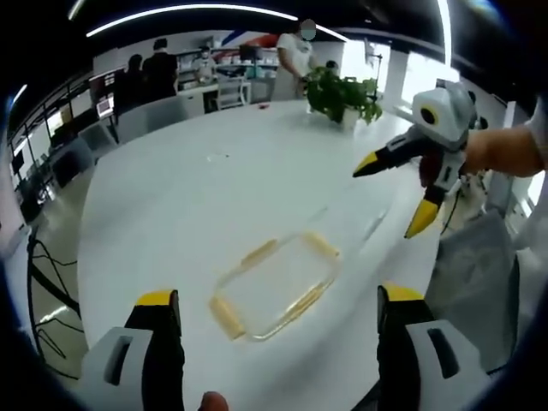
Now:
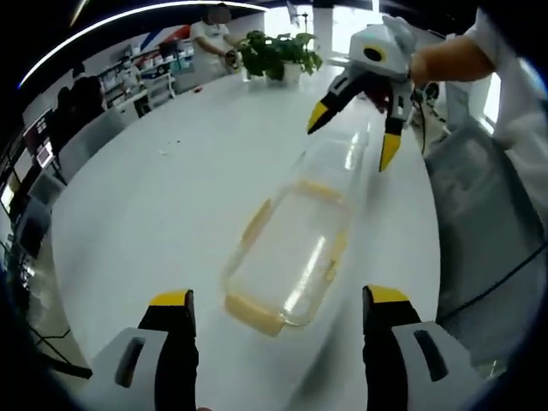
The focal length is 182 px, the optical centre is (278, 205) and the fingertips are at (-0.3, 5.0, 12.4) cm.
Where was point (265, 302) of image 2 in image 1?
[237, 313]
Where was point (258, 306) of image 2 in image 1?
[230, 313]
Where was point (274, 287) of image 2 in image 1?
[250, 307]
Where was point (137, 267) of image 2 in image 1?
[155, 250]
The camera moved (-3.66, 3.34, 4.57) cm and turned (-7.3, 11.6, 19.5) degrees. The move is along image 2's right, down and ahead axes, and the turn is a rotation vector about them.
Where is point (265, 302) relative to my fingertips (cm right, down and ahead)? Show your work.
In image 1: (237, 313)
Lens distortion: large, but it has little effect on this depth
Corrected for the turn = (237, 313) rotated by (7.3, -11.6, -19.5) degrees = (236, 301)
Parallax in x = 236 − 265 = -29 px
Pixels from centre = 236 − 278 = -42 px
Depth = (focal length × move right − pixels from centre × move ahead) ÷ parallax = (182 × (-3.66) − (-42) × 4.57) ÷ (-29) = (-666.12 − (-191.94)) ÷ (-29) = -474.18 ÷ (-29) = 16.4 cm
Right of the camera ≈ -1.3 cm
Down from the camera ≈ 9.7 cm
Offset = (right, down, depth) − fingertips = (-1.3, 9.7, 16.4) − (-0.3, 5.0, 12.4) = (-1.0, 4.7, 4.0) cm
If I closed now, would that point be between the fingertips? no
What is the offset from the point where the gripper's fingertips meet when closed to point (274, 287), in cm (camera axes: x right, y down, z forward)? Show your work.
In image 1: (250, 307)
Lens distortion: large, but it has little effect on this depth
Corrected for the turn = (250, 307) rotated by (7.3, -11.6, -19.5) degrees = (246, 291)
Parallax in x = 246 − 274 = -28 px
Pixels from centre = 246 − 278 = -32 px
Depth = (focal length × move right − pixels from centre × move ahead) ÷ parallax = (182 × (-3.66) − (-32) × 4.57) ÷ (-28) = (-666.12 − (-146.24)) ÷ (-28) = -519.88 ÷ (-28) = 18.6 cm
Right of the camera ≈ -0.5 cm
Down from the camera ≈ 8.9 cm
Offset = (right, down, depth) − fingertips = (-0.5, 8.9, 18.6) − (-0.3, 5.0, 12.4) = (-0.2, 3.9, 6.2) cm
If I closed now, would that point be between the fingertips? no
